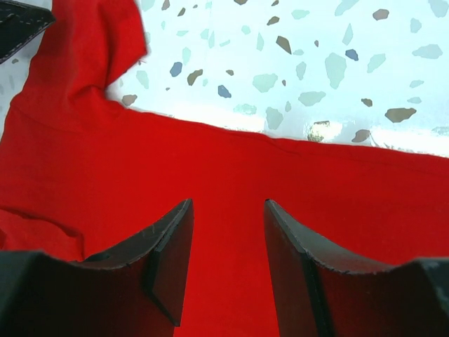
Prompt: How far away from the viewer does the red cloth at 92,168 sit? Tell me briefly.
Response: 32.1 cm.

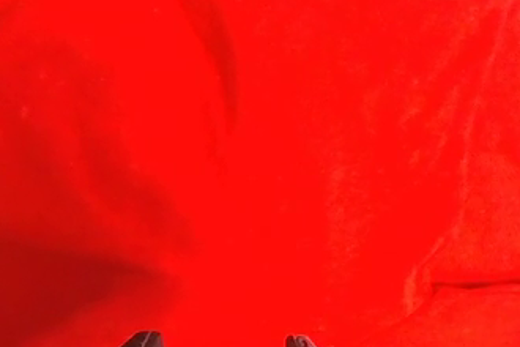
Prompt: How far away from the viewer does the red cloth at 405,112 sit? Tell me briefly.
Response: 19.7 cm.

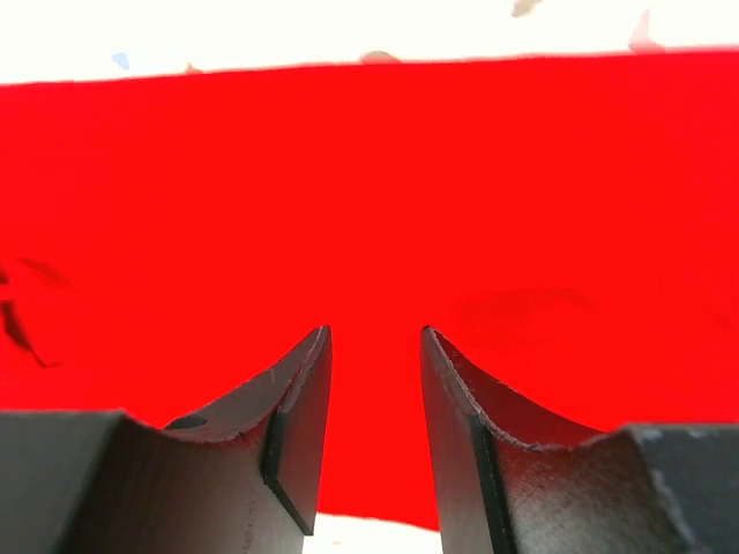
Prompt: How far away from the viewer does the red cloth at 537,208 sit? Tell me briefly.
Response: 18.3 cm.

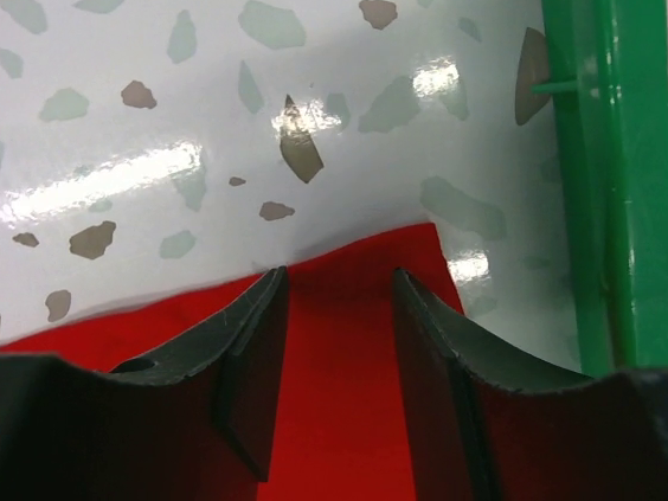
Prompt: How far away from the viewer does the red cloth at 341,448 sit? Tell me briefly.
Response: 17.3 cm.

